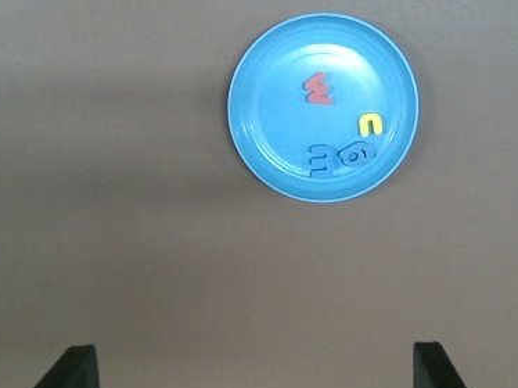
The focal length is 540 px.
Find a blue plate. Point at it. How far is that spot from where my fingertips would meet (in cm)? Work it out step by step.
Where the fingertips would meet: pixel (257, 351), depth ≈ 16.4 cm
Blue plate: pixel (322, 97), depth ≈ 57.1 cm
Forward = object depth - fingertip depth = 57.1 - 16.4 = 40.7 cm
Right of the fingertips ≈ 4.2 cm
Down from the fingertips ≈ -12.2 cm
Total distance = √(forward² + right² + down²) = √(40.7² + 4.2² + (-12.2)²) = 42.7 cm
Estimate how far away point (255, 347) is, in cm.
65.1
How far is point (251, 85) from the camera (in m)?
0.567
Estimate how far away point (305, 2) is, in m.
0.556
